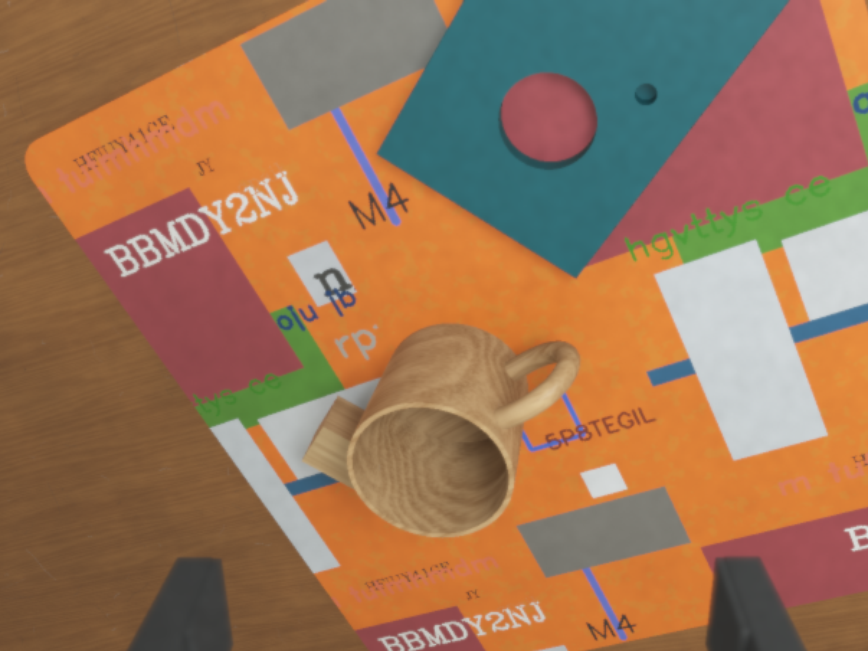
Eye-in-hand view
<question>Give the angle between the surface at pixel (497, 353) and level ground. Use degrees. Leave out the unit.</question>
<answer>88</answer>
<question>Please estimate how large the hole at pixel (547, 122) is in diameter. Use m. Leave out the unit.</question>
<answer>0.040</answer>
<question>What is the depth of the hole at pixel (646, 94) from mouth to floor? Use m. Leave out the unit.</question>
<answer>0.007</answer>
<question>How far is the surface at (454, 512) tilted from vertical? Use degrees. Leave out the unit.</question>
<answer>1</answer>
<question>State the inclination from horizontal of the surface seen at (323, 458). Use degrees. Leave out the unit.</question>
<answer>0</answer>
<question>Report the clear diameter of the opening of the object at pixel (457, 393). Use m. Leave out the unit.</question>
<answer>0.068</answer>
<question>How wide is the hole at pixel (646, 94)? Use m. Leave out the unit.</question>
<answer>0.009</answer>
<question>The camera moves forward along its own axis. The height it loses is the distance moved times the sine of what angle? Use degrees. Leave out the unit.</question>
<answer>58</answer>
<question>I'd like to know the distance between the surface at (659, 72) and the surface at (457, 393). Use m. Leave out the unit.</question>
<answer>0.150</answer>
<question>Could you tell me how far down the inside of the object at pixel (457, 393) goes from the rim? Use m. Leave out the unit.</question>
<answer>0.067</answer>
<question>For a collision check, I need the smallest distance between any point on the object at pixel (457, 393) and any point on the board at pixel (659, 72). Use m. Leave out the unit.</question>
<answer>0.027</answer>
